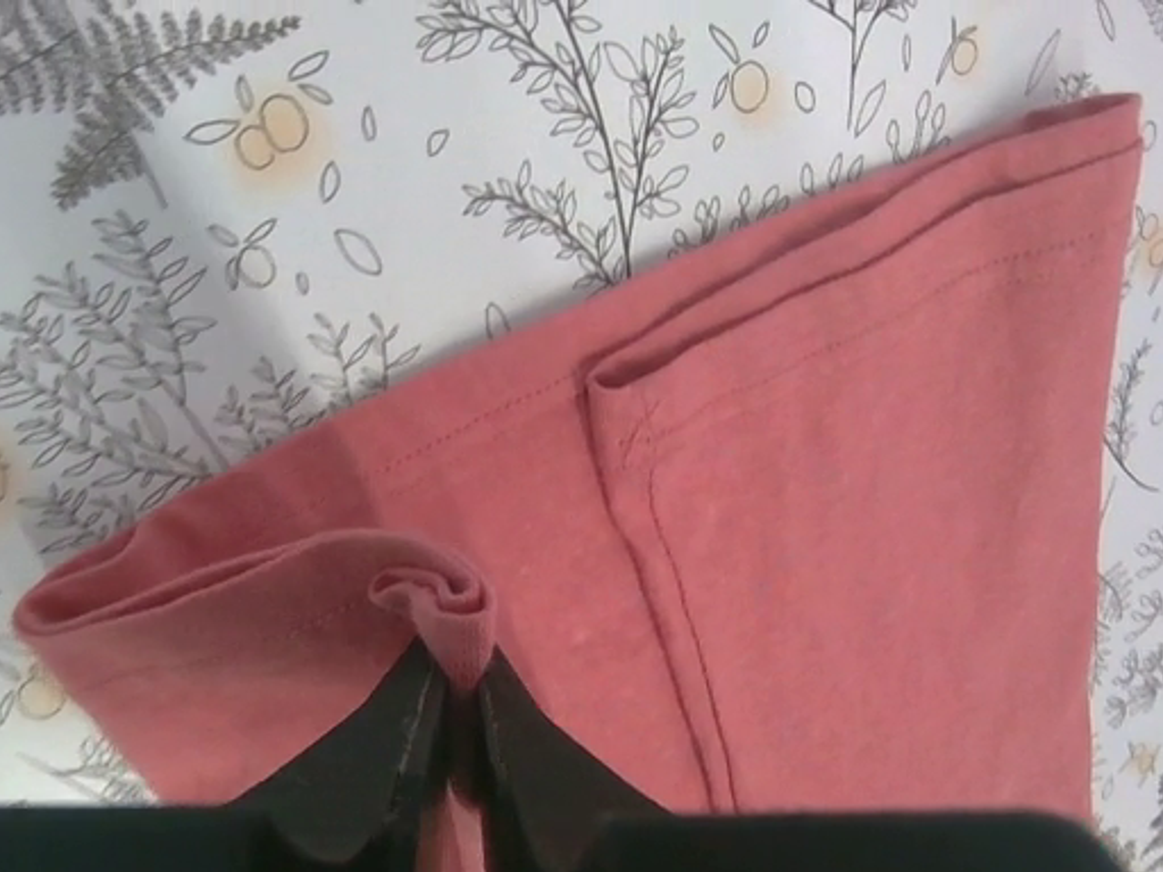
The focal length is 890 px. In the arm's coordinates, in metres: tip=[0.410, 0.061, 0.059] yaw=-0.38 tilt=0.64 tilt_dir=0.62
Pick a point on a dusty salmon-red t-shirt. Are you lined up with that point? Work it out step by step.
Dusty salmon-red t-shirt: pixel (762, 505)
Spot straight below the gripper: (455, 660)
Offset right in the image ≈ 0.091 m
Offset up in the image ≈ 0.006 m
Image right, in the arm's axes = (cos(yaw), sin(yaw)) = (cos(-0.38), sin(-0.38)) = (0.929, -0.371)
Image up, in the arm's axes = (-sin(yaw), cos(yaw)) = (0.371, 0.929)
Move = offset right × image right + offset up × image up = 0.091 × (0.929, -0.371) + 0.006 × (0.371, 0.929) = (0.087, -0.028) m
New position = tip + move = (0.410, 0.061) + (0.087, -0.028) = (0.497, 0.033) m
Distance to move = √(0.087² + (-0.028)²) = 0.091 m
Lined up (within 0.02 m)? 0.091 ≥ 0.02, so no
